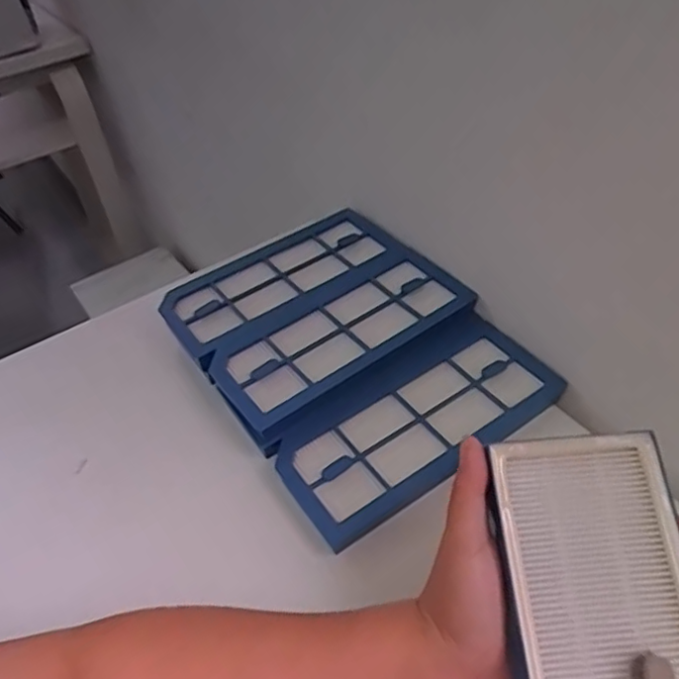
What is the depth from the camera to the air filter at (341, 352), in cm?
48.1
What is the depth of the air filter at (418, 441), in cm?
43.4
